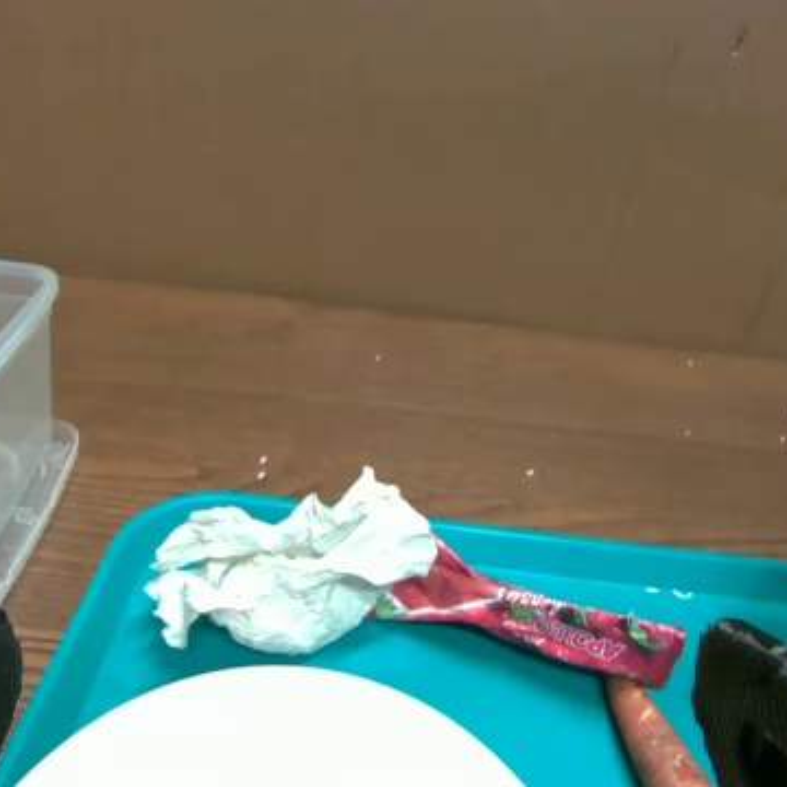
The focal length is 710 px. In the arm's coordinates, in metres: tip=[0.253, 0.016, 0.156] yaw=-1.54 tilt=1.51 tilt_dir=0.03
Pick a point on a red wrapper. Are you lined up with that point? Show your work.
Red wrapper: pixel (613, 643)
Where the gripper would land if it went straight down: below the picture
Offset right in the picture ≈ 0.120 m
Offset up in the picture ≈ 0.132 m
Picture right, in the arm's axes = (cos(yaw), sin(yaw)) = (cos(-1.54), sin(-1.54)) = (0.031, -1.000)
Picture up, in the arm's axes = (-sin(yaw), cos(yaw)) = (1.000, 0.031)
Move = offset right * picture right + offset up * picture up = 0.120 * (0.031, -1.000) + 0.132 * (1.000, 0.031) = (0.136, -0.116) m
Target = tip + move = (0.253, 0.016) + (0.136, -0.116) = (0.389, -0.100) m
Length of the move = sqrt(0.136^2 + (-0.116)^2) = 0.179 m
Lined up (within 0.02 m)? 0.179 >= 0.02, so no
